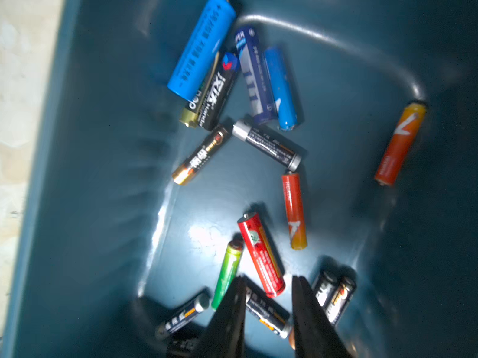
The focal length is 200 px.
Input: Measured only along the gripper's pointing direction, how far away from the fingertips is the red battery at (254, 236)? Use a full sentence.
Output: Depth-wise, along the approach, the red battery at (254, 236) lies in front of the fingers by 3.0 centimeters.
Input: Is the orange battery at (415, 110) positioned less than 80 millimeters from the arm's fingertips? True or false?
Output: False.
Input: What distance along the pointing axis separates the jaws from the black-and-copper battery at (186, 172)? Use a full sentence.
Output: Measured along the approach axis, the fingertips are short of the black-and-copper battery at (186, 172) by 4.9 centimeters.
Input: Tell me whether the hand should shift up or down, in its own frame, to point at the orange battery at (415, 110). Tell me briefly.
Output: It's up in the gripper's frame.
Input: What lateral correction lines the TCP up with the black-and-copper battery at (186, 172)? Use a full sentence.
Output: The lateral shift required before the jaws line up with the black-and-copper battery at (186, 172) is 4.9 centimeters to the left.
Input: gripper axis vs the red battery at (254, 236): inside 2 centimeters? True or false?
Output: True.
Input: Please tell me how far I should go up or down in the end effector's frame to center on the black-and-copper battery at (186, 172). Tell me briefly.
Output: It's 3.4 centimeters up.
